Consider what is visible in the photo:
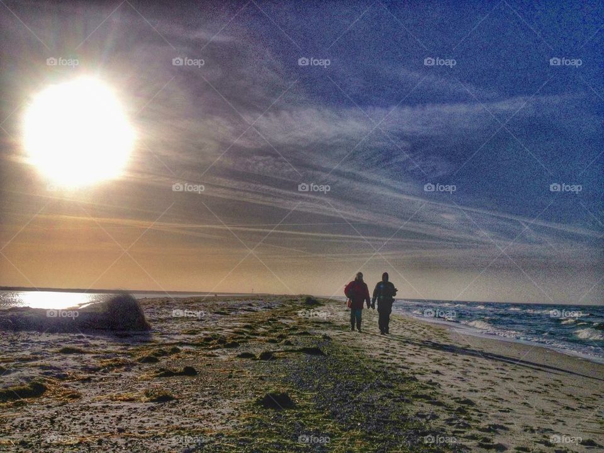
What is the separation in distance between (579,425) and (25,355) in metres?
11.6

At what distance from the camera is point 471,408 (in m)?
7.67

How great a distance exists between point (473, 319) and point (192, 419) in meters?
40.5

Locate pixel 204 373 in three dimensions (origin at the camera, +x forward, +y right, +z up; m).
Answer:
(9.16, -2.01, -3.04)

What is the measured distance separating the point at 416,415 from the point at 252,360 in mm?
4751

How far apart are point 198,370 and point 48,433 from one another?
401 centimetres

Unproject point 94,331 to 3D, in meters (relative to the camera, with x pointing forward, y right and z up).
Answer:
(15.01, -7.04, -3.58)

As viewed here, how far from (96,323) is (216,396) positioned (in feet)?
33.6

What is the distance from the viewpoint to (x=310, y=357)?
11133 millimetres

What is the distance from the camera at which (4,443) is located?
17.1 ft

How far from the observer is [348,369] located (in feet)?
32.6

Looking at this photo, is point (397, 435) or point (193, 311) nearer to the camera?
point (397, 435)

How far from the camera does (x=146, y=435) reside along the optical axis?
221 inches

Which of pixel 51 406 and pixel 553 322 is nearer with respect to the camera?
pixel 51 406

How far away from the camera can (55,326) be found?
1495 cm

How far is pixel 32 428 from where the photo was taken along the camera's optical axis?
5.77 m

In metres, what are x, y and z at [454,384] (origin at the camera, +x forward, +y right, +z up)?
(9.59, 3.31, -3.42)

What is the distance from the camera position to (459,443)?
5887 millimetres

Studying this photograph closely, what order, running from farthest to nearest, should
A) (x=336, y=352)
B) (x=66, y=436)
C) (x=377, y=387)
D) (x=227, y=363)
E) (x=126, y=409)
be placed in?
1. (x=336, y=352)
2. (x=227, y=363)
3. (x=377, y=387)
4. (x=126, y=409)
5. (x=66, y=436)

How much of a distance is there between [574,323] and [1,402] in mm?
45488

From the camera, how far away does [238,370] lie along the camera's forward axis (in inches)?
371

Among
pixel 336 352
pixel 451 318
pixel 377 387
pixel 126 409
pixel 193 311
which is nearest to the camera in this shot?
pixel 126 409

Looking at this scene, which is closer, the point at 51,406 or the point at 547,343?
the point at 51,406
